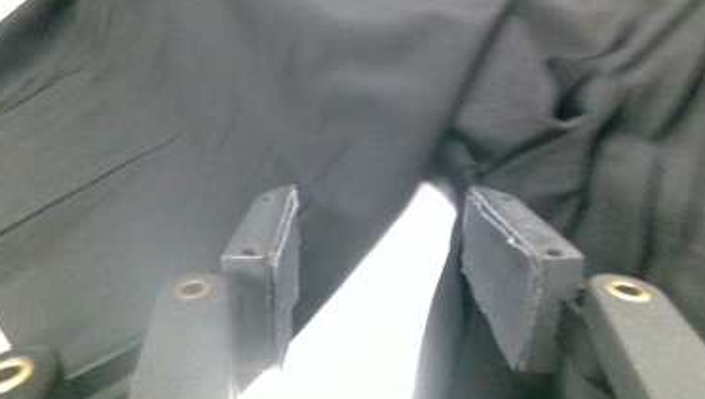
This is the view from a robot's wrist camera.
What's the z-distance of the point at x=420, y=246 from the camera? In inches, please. 4.4
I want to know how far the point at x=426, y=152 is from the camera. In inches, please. 4.9
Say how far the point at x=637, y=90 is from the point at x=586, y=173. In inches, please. 1.5
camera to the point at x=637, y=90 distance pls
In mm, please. 130
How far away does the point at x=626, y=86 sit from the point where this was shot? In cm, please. 13.0
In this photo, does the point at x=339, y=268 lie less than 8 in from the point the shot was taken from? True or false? True.
